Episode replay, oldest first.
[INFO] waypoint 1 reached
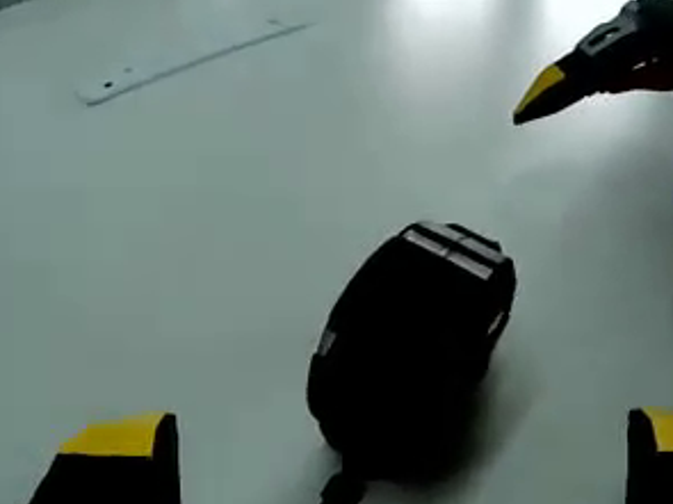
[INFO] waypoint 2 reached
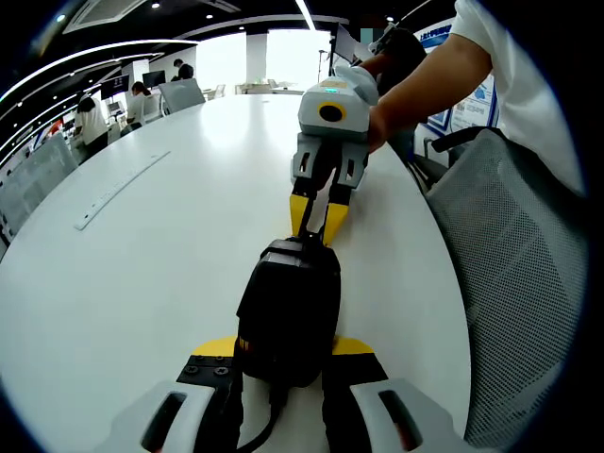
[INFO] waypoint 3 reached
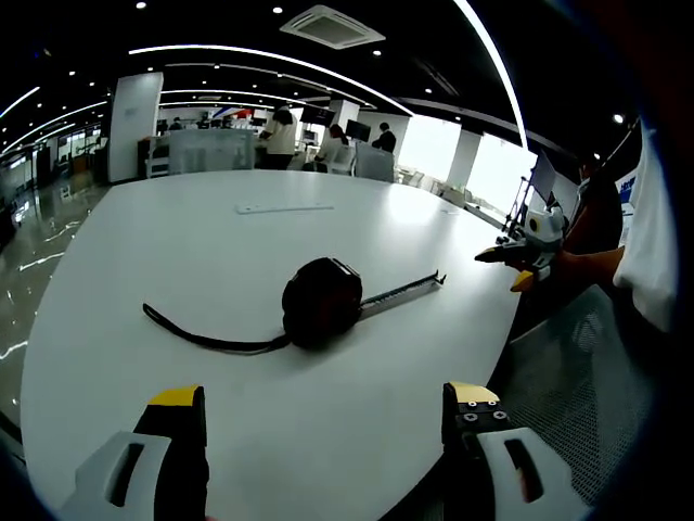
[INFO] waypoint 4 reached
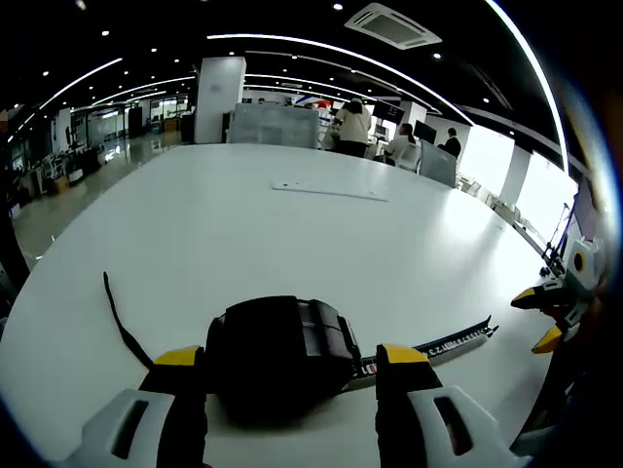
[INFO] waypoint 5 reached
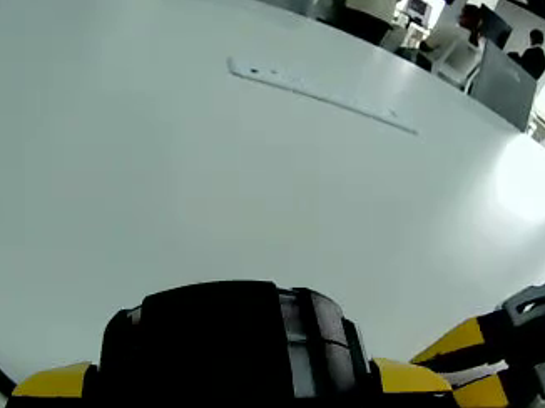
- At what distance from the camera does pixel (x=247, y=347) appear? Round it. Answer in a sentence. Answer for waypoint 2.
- The distance from the camera to pixel (x=247, y=347) comes out to 8 cm.
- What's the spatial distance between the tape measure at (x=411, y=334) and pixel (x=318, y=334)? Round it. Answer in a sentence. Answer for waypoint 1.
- distance from the tape measure at (x=411, y=334) to pixel (x=318, y=334) is roughly 9 cm
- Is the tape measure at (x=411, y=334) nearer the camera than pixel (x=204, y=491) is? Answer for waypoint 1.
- yes
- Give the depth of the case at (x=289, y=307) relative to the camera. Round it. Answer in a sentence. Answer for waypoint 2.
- The depth of the case at (x=289, y=307) is 8 cm.
